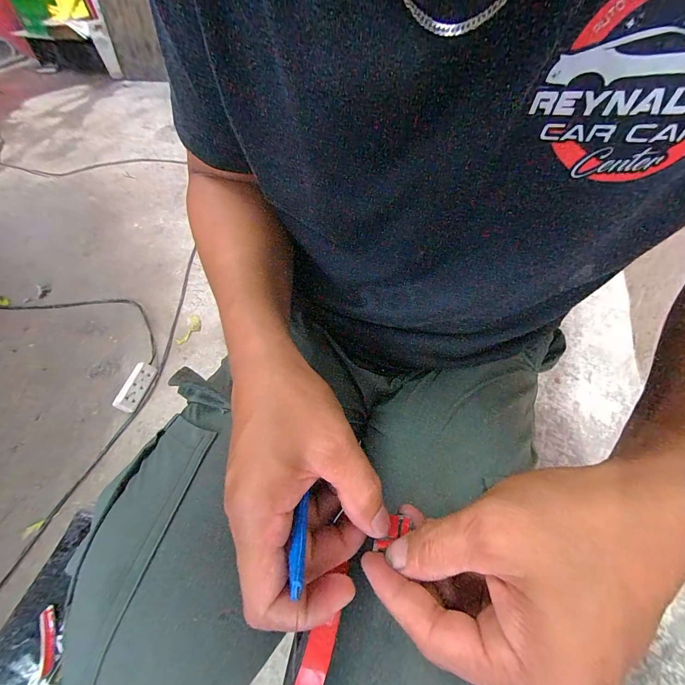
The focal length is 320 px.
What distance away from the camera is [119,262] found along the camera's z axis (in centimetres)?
102.8

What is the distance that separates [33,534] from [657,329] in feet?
3.728

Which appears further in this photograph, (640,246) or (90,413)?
(90,413)

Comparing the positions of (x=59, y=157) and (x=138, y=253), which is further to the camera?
(x=59, y=157)

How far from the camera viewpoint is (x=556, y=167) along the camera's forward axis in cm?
23.3

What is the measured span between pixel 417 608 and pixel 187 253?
1.124m

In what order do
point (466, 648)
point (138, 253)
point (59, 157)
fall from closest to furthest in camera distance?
point (466, 648)
point (138, 253)
point (59, 157)

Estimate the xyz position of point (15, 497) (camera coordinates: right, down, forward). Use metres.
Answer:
(-0.614, 0.291, 0.600)

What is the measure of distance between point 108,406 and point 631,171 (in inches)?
35.78

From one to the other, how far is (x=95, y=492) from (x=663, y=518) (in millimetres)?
813

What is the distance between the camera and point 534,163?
242 mm

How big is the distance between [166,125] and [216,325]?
142.8 cm

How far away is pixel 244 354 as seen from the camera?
194 millimetres

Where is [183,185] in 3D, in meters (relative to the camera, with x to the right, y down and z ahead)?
(-0.660, -0.650, 1.324)

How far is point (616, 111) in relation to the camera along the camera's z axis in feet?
0.436

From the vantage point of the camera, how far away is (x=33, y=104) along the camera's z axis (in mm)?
1861

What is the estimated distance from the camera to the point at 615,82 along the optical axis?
12.7 centimetres

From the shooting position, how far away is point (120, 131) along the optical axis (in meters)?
1.675

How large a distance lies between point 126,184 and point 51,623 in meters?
1.443

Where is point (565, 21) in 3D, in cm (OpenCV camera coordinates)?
(14.0, -20.1, 20.1)

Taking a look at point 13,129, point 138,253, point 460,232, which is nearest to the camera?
point 460,232

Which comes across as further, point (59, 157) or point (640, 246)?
point (59, 157)

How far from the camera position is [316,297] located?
0.311m
